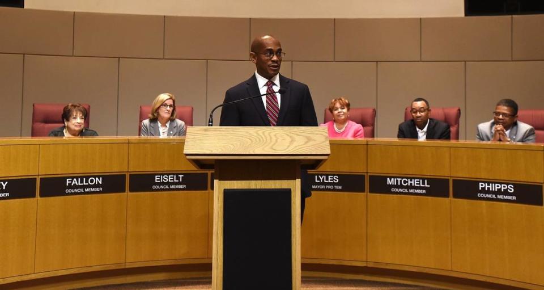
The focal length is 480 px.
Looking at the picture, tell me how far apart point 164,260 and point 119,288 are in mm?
341

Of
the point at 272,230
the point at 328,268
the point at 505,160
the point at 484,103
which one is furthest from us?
the point at 484,103

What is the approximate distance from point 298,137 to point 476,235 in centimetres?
163

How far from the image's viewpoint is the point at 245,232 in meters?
2.06

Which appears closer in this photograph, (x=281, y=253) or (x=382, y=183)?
(x=281, y=253)

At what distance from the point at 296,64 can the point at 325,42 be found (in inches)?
17.9

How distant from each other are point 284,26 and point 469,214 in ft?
12.3

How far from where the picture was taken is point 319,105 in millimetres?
6055

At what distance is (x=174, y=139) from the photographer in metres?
3.31

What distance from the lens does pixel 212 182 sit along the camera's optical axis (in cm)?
338

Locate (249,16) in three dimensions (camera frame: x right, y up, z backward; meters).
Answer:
(-0.29, 1.63, -6.13)

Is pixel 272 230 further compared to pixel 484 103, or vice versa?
pixel 484 103

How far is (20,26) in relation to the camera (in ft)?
18.8

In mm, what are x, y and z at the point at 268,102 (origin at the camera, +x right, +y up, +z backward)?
(-17, 231, -2621)

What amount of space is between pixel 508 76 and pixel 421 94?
103 cm

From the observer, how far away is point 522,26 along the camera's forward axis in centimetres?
581

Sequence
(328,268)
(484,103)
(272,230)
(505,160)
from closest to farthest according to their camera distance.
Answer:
(272,230) < (505,160) < (328,268) < (484,103)

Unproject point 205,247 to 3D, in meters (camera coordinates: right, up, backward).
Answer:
(-0.46, -0.71, -3.34)

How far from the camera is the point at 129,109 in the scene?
19.4 feet

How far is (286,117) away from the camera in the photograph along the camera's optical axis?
103 inches

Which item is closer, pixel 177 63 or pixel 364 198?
pixel 364 198

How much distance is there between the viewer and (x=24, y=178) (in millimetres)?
2865

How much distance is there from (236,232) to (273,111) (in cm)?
80
